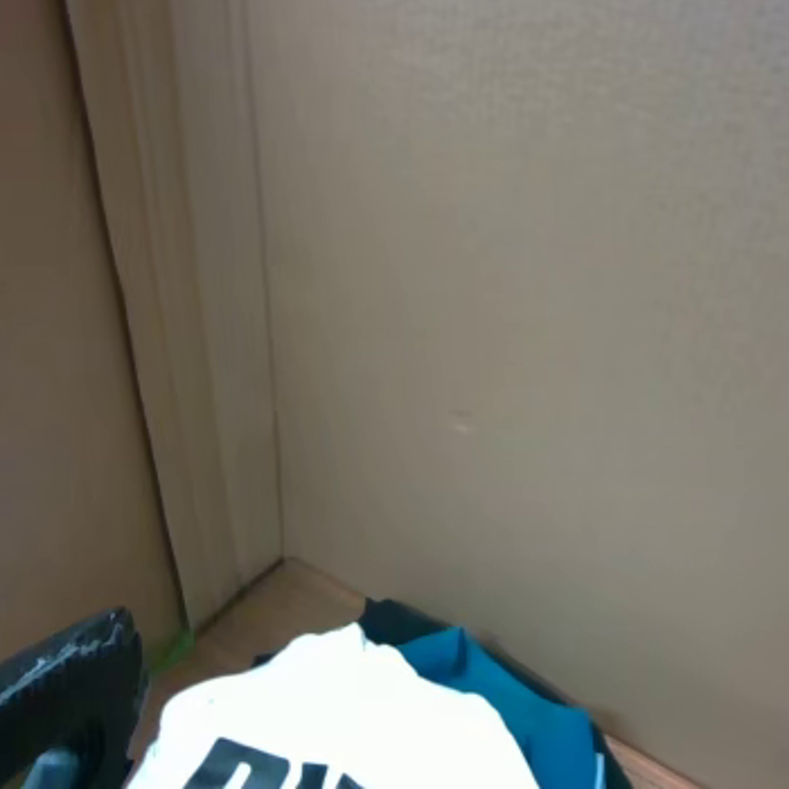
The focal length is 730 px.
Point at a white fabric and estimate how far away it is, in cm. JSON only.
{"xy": [334, 706], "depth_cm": 44.9}
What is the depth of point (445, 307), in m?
0.47
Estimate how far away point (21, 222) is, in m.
0.41
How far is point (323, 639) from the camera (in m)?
0.52
